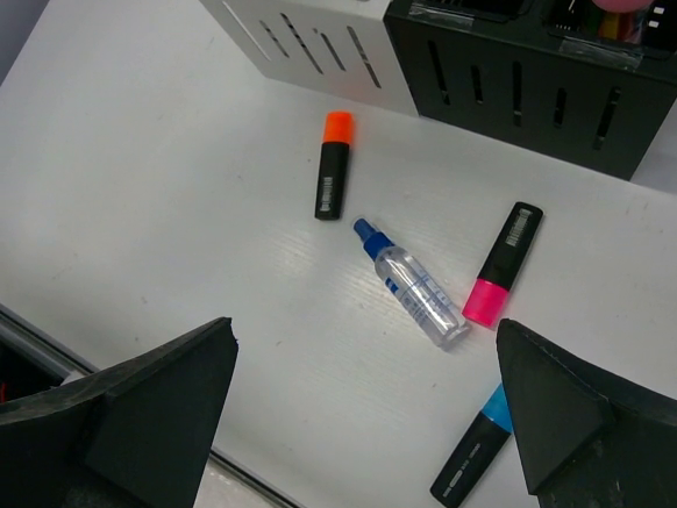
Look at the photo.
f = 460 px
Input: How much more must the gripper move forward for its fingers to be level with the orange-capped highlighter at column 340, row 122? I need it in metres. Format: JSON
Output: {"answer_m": 0.303}
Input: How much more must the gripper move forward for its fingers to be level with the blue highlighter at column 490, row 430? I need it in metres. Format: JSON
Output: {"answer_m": 0.045}
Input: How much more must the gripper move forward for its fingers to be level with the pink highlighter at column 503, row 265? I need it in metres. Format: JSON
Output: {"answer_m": 0.153}
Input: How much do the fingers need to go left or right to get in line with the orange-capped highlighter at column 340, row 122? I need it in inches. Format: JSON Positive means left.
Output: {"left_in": 1.4}
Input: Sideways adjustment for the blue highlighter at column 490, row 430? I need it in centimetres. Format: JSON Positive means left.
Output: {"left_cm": -8.4}
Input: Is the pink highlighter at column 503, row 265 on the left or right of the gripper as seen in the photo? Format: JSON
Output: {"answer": "right"}
